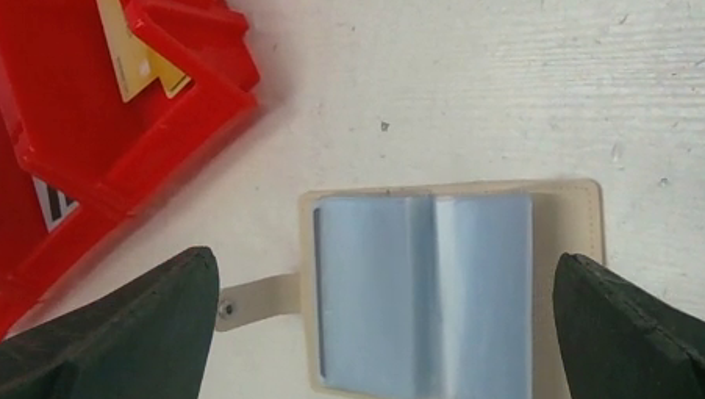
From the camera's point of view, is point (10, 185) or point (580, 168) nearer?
point (580, 168)

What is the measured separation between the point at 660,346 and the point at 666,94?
0.185m

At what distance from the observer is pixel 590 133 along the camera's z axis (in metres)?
0.266

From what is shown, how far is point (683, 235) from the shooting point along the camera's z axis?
0.245 m

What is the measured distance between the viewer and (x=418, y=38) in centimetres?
31.4

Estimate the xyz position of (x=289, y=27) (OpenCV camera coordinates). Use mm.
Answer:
(-33, -92, 364)

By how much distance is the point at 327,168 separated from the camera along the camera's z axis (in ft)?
1.157

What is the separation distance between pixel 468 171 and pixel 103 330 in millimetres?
223

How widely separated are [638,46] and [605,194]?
59 millimetres

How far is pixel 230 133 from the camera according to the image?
0.397 meters

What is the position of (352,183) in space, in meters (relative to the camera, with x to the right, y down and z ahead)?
(0.001, -0.008, 0.344)

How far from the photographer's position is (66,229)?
425 mm

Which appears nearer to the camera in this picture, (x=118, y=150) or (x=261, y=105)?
(x=261, y=105)

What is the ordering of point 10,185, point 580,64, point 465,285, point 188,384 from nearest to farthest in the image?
point 188,384
point 580,64
point 465,285
point 10,185

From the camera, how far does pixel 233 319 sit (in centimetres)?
34.4

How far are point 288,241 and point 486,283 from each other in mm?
126

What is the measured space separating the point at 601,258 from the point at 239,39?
0.230m

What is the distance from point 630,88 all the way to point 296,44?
17.8cm

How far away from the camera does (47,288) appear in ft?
1.560

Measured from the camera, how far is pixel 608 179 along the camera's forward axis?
0.859ft

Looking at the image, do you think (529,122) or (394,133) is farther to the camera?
(394,133)

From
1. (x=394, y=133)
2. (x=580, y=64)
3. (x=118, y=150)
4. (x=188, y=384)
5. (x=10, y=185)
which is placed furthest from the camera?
(x=10, y=185)

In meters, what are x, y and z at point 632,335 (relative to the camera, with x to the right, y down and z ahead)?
(0.042, 0.020, 0.099)
